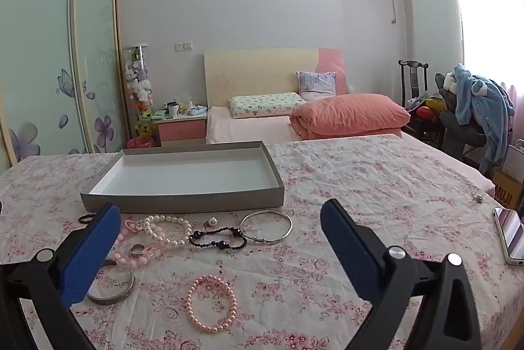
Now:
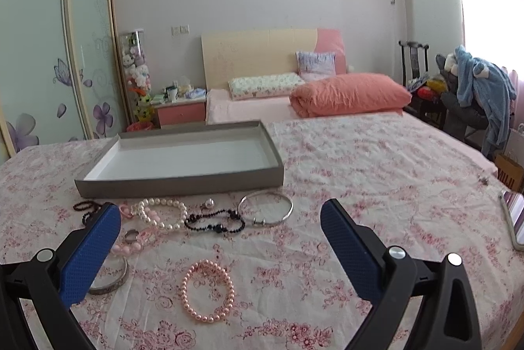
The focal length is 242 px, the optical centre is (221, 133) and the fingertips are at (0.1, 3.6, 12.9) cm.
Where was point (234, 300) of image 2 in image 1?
[237, 312]
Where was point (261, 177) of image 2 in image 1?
[262, 197]
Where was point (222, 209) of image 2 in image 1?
[224, 226]
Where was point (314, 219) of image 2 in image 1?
[313, 238]
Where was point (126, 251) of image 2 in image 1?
[132, 265]
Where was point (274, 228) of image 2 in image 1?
[274, 245]
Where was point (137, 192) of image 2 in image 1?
[141, 208]
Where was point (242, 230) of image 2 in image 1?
[244, 247]
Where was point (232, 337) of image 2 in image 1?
[235, 346]
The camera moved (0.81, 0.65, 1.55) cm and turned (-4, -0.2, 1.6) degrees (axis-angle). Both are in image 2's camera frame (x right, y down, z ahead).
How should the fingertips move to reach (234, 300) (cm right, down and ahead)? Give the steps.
In image 1: (237, 312)
Lens distortion: too large to triangulate
Depth by eye ≈ 17.4 cm
Right of the camera ≈ 1.2 cm
Down from the camera ≈ 14.5 cm
From the fingertips = (right, down, depth) − fingertips = (1.2, 14.5, 17.4) − (0.1, 3.6, 12.9) = (1.1, 10.9, 4.5) cm
Between the fingers? no
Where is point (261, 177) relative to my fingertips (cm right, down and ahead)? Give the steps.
In image 1: (262, 197)
Lens distortion: small
Corrected for the turn = (262, 197) rotated by (4, 0.2, -1.6) degrees = (264, 178)
Shift in x = 264 − 261 = 3 px, too small to triangulate
Depth by eye ≈ 32.1 cm
Right of the camera ≈ 5.5 cm
Down from the camera ≈ 5.9 cm
From the fingertips = (right, down, depth) − fingertips = (5.5, 5.9, 32.1) − (0.1, 3.6, 12.9) = (5.4, 2.3, 19.2) cm
Between the fingers? no
